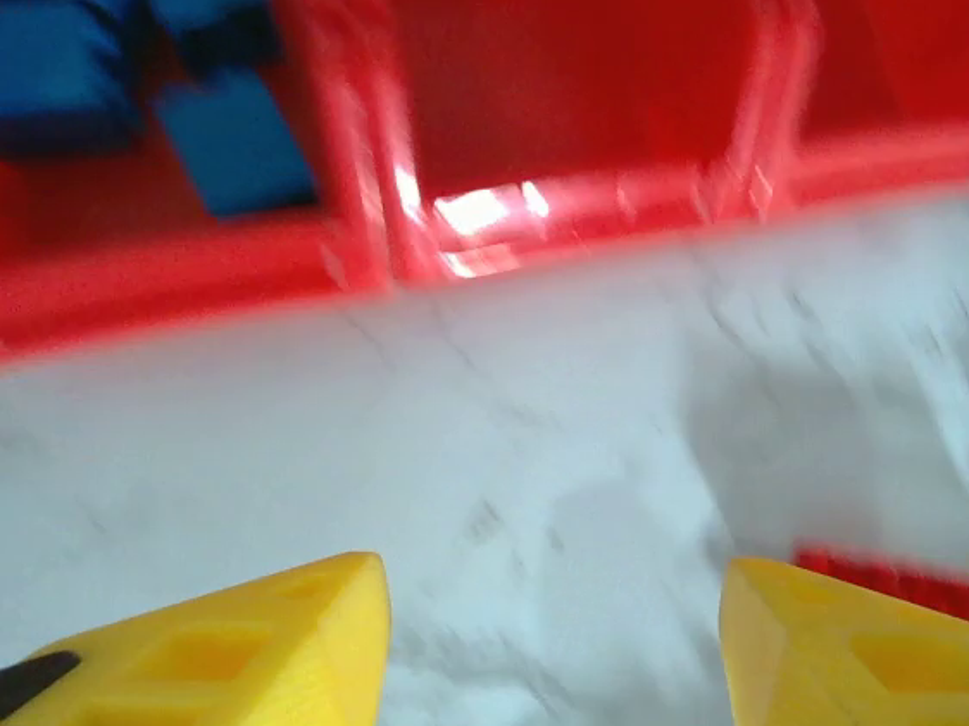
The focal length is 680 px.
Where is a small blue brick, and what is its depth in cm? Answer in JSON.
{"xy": [231, 137], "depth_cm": 19.8}
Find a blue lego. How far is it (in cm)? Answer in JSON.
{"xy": [62, 90], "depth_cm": 19.0}
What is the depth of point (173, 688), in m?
0.060
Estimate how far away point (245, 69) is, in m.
0.227
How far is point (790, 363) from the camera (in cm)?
26.6
